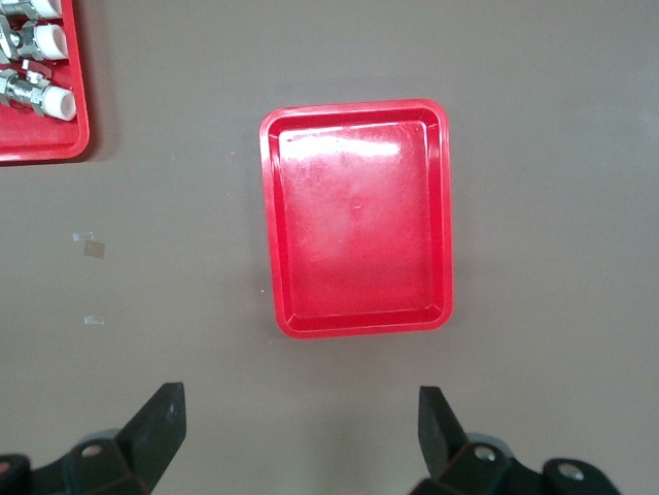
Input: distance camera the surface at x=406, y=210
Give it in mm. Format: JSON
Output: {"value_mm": 597}
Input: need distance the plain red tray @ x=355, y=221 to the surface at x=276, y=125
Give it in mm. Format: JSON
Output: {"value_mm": 178}
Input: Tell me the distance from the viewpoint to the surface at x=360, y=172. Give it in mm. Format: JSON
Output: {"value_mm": 588}
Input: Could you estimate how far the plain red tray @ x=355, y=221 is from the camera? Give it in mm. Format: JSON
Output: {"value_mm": 598}
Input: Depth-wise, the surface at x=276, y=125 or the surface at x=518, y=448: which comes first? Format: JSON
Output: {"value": "surface at x=276, y=125"}
